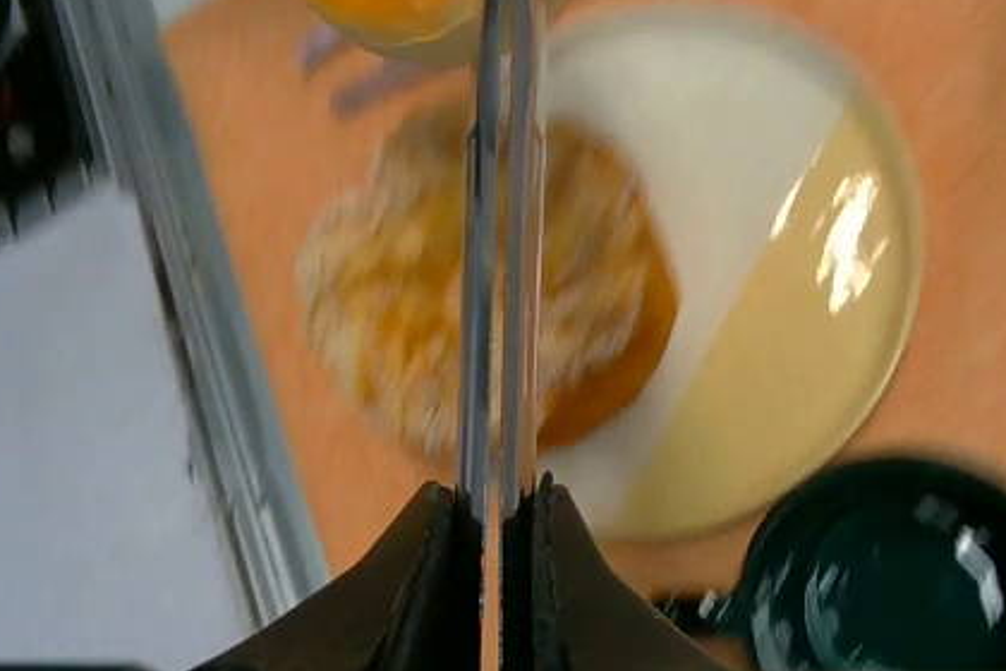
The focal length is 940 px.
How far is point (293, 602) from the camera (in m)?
0.43
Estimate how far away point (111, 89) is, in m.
0.51
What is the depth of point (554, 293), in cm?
28.8
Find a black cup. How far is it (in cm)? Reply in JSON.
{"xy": [897, 566], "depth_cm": 31.5}
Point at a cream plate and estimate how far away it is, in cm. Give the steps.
Position in the image: (767, 154)
Edge pixels: (732, 519), (735, 11)
Apparent span = √((735 − 732)² + (519 − 11)²) = 508 px
True span ≈ 19.6 cm
Depth = focal length × true span ÷ apparent span = 940 × 19.6 ÷ 508 = 36.3 cm
